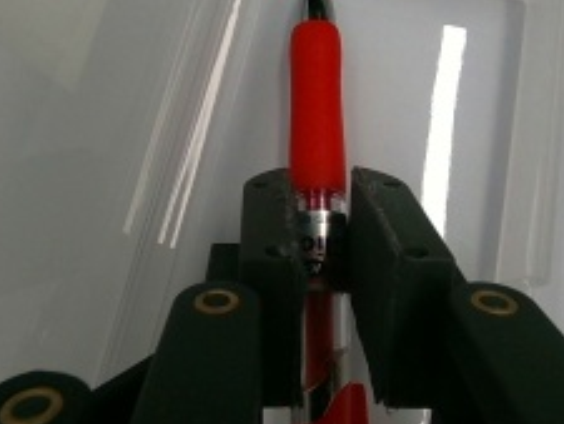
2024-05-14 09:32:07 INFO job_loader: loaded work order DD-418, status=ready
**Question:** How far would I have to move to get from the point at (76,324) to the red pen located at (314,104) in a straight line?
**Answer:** Approximately 69 mm.

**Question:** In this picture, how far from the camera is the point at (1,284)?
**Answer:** Approximately 119 mm.

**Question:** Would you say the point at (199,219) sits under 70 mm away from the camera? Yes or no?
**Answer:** No.

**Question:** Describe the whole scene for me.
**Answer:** Dark gripper jaws are on either side of a pen with a bright red grip. Around them is a pale, clear-looking plastic container with shiny light reflections on it. Brass-coloured rings are visible on the gripper's dark linkages.

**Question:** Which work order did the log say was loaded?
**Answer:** DD-418

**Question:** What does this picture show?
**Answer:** It's a close view of a dark two-jaw gripper around a red pen in a pale plastic container.

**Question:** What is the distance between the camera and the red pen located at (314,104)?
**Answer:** Approximately 96 mm.

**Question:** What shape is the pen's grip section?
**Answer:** It's a long, rounded cylinder.

